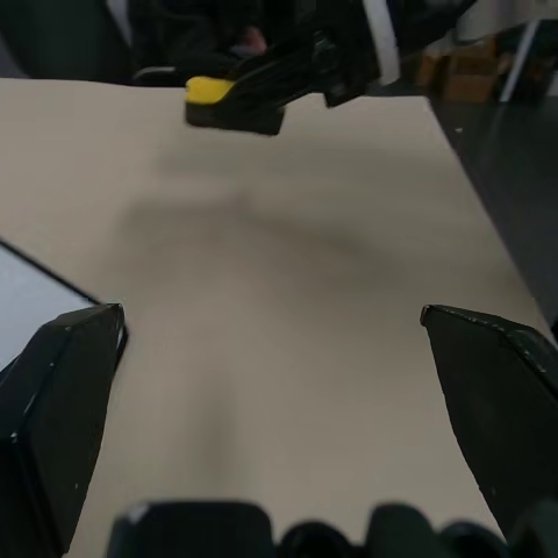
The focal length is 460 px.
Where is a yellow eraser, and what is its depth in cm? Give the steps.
Pixel: (202, 90)
Edge pixels: (186, 90), (228, 90)
Span in the image = 228 - 186 = 42 px
Real span ≈ 2.5 cm
Distance = focal length · real span / span in the image = 460 · 2.5 / 42 = 27.4 cm
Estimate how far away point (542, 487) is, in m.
0.064
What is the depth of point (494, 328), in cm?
7.8
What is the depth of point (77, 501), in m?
0.074
